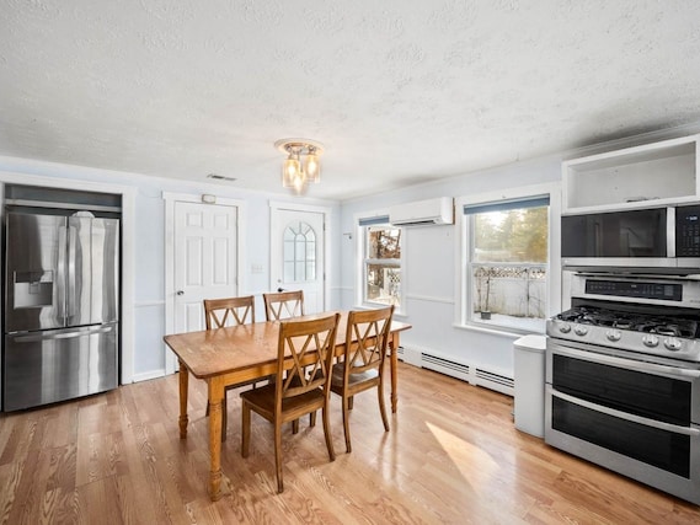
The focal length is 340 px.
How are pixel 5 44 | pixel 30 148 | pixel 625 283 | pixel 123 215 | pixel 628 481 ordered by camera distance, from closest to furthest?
pixel 5 44, pixel 628 481, pixel 625 283, pixel 30 148, pixel 123 215

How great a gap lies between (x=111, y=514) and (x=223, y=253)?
9.34 feet

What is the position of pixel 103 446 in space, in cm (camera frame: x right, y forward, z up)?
(-173, 249, -130)

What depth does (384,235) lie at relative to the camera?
4.83 meters

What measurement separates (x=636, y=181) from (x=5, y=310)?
5.17 meters

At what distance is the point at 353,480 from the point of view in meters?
2.07

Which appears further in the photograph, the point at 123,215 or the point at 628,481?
the point at 123,215

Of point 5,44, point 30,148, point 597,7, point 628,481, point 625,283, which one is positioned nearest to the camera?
point 597,7

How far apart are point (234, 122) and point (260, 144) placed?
0.44 metres

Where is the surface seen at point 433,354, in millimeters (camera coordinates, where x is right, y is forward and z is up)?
(970, 3906, -1061)

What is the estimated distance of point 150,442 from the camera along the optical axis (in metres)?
2.54

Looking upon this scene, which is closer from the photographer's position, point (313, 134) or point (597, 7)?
point (597, 7)

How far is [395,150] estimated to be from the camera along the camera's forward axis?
2.86 metres

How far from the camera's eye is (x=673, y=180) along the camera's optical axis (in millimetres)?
2335

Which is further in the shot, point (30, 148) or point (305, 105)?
point (30, 148)

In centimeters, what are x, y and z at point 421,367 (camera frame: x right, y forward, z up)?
(86, 405, -125)

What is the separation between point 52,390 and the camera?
3.14 m

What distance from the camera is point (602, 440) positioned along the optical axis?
2.09m

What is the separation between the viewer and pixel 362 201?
4973mm

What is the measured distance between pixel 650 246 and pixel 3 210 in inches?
200

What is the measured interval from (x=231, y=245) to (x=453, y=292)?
9.00ft

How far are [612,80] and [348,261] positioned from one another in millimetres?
3901

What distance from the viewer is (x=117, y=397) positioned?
11.0ft
